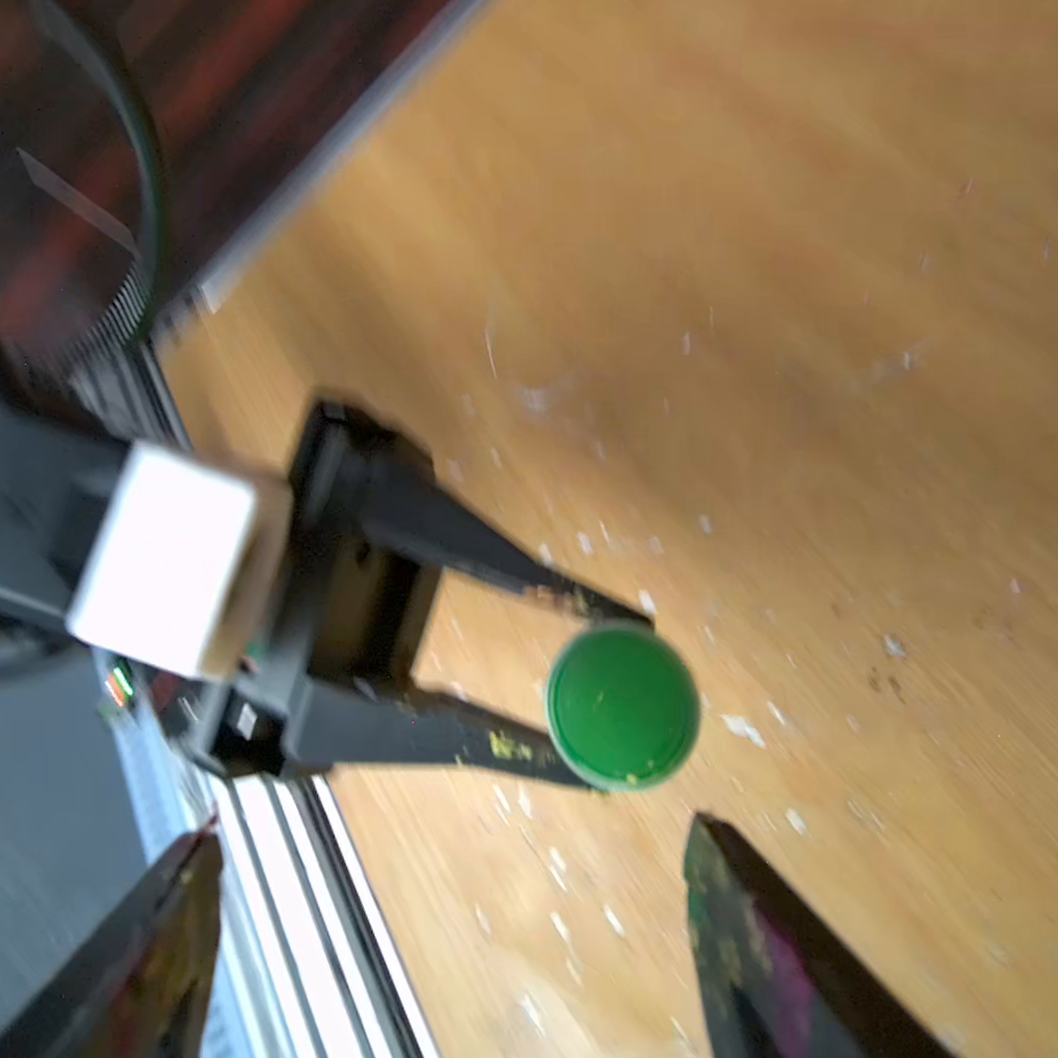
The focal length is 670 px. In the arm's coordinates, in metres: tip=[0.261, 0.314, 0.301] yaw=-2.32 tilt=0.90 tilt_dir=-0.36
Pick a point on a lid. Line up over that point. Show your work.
Lid: at (620, 705)
Spot straight below the gripper: (687, 780)
Error right in the picture ≈ 0.016 m, ignoring height (the point only appears left of the landing spot because of the viewpoint)
Error up in the picture ≈ 0.023 m
Picture right, in the arm's axes = (cos(yaw), sin(yaw)) = (cos(-2.32), sin(-2.32)) = (-0.681, -0.732)
Picture up, in the arm's axes = (-sin(yaw), cos(yaw)) = (0.732, -0.681)
Move = error right · picture right + error up · picture up = 0.016 · (-0.681, -0.732) + 0.023 · (0.732, -0.681) = (0.006, -0.027) m
Goal = tip + move = (0.261, 0.314) + (0.006, -0.027) = (0.267, 0.287) m
Length of the move = √(0.006² + (-0.027)²) = 0.028 m
Already lined up (within 0.02 m)? 0.028 ≥ 0.02, so no
